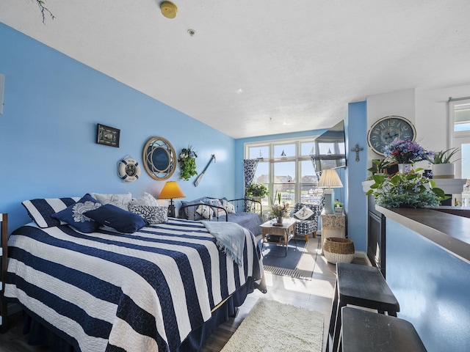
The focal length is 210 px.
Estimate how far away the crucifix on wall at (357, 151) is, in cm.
351.8
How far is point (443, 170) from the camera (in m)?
1.635
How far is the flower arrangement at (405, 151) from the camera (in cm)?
149.3
